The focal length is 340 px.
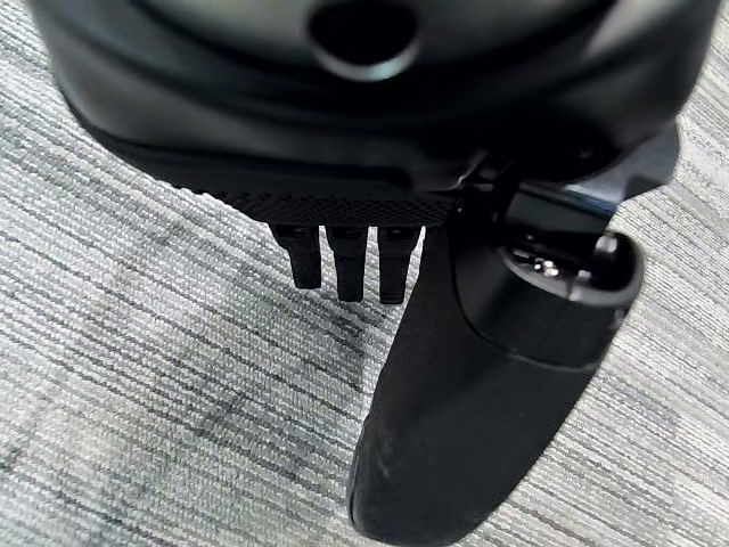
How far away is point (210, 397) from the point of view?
0.568ft

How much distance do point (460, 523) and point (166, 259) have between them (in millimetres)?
178

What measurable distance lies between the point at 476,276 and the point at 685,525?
0.34m

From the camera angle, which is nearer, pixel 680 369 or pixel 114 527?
pixel 114 527

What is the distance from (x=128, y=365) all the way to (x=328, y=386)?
98 mm

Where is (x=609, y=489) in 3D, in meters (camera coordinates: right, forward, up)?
(0.156, 0.238, -0.140)

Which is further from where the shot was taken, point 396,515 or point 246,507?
point 246,507

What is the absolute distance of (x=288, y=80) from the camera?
4.2cm

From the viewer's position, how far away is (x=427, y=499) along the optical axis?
2.94 inches

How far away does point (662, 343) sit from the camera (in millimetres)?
270

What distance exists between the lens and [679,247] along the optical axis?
289 mm

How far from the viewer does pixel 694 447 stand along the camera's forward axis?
0.27 m

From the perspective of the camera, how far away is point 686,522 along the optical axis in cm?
25.3

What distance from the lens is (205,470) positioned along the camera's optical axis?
0.547 feet

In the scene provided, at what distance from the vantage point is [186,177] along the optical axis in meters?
0.06

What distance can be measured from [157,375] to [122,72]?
164mm

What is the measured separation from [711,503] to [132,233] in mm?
438

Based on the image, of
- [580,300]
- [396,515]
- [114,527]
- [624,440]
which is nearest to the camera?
[580,300]

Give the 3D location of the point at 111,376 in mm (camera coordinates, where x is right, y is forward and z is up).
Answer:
(-128, 162, -42)

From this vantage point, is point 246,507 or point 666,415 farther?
point 666,415

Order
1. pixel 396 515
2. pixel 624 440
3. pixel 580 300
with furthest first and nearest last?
pixel 624 440
pixel 396 515
pixel 580 300

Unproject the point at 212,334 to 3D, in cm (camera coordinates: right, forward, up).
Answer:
(-8.9, 17.9, -2.5)

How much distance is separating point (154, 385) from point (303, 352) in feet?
0.24
